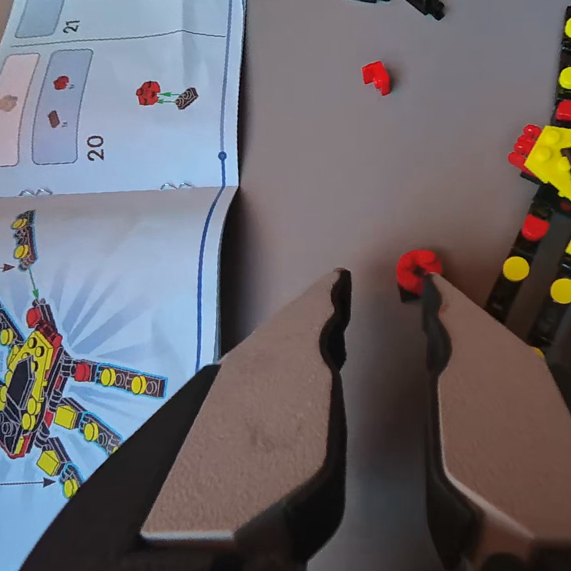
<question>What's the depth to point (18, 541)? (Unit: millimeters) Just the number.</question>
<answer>156</answer>
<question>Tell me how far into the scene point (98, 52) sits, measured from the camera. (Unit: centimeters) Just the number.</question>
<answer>22.1</answer>
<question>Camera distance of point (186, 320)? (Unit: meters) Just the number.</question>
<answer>0.157</answer>
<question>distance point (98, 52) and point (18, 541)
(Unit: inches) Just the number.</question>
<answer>7.3</answer>
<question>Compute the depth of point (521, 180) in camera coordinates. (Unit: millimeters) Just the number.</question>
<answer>162</answer>
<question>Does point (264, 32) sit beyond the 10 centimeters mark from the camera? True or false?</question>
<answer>true</answer>
